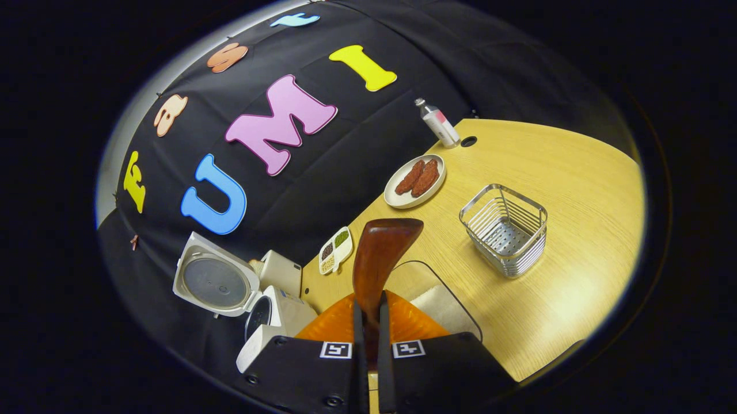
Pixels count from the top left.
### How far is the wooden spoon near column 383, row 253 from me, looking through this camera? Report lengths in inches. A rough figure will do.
4 inches.

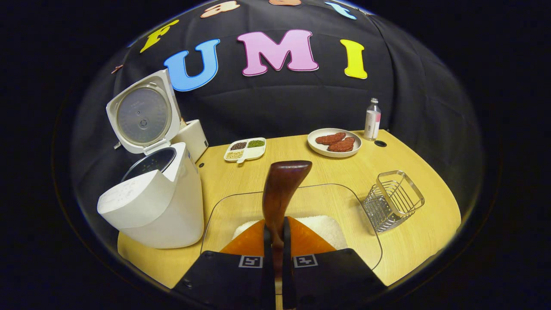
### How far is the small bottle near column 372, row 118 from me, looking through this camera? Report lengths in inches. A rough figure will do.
16 inches.

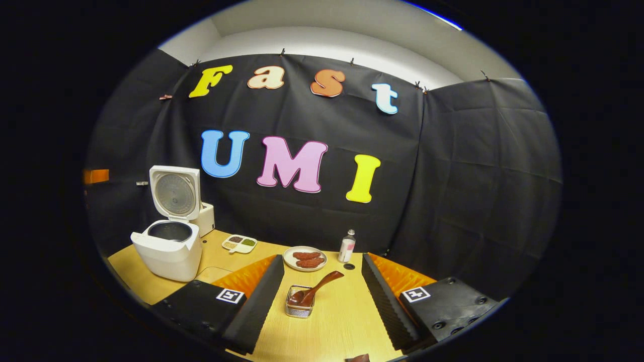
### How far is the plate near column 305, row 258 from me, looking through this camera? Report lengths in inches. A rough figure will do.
26 inches.

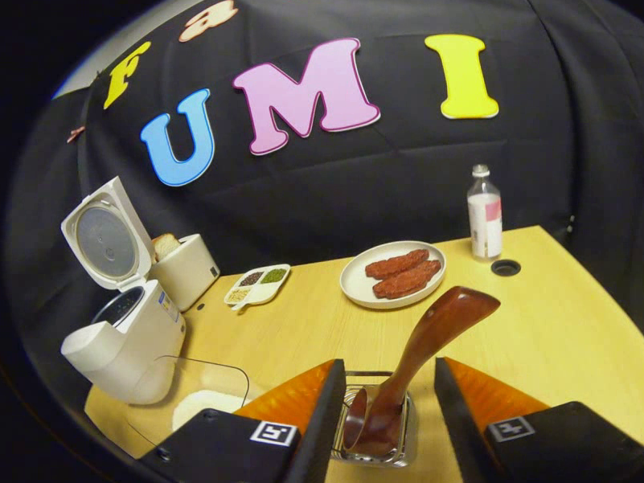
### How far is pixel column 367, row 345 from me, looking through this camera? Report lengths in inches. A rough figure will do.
13 inches.

